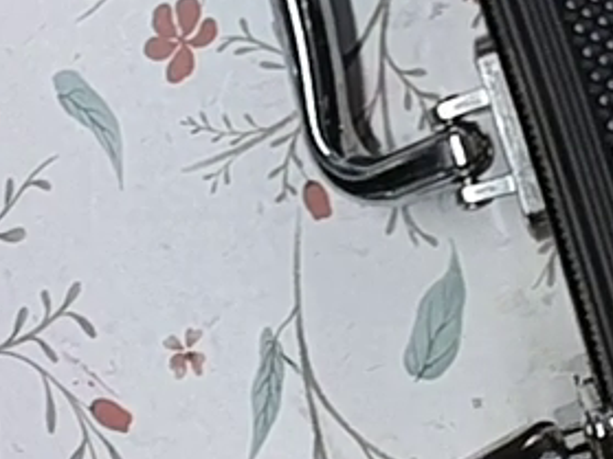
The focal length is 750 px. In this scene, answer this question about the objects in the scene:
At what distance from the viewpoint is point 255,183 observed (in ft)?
0.518

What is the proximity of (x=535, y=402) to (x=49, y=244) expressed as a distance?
0.114 m

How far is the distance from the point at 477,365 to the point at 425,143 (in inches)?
1.92

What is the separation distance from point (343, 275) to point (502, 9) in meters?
0.080

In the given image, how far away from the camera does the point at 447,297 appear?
5.83 inches

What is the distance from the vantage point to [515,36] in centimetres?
8.3

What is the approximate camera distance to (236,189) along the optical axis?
0.522 ft

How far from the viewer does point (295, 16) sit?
14.5 cm

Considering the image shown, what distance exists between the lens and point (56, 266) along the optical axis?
0.562ft

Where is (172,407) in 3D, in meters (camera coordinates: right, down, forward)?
(-0.031, 0.040, 0.164)

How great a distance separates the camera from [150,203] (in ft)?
0.539

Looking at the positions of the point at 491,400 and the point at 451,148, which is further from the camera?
the point at 491,400

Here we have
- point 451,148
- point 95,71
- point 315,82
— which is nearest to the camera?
point 451,148

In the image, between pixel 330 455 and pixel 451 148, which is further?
pixel 330 455

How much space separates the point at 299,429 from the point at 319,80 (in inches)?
2.87

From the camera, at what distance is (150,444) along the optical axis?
166 mm

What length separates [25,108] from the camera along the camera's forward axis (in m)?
0.173

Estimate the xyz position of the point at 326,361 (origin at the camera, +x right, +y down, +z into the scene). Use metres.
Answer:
(0.004, 0.027, 0.155)

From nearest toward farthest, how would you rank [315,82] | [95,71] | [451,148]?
[451,148] < [315,82] < [95,71]

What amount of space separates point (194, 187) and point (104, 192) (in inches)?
0.90

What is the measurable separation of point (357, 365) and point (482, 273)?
1.26 inches

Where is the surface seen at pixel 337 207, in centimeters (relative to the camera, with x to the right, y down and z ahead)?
(0.6, -0.5, 15.4)

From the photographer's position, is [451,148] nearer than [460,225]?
Yes
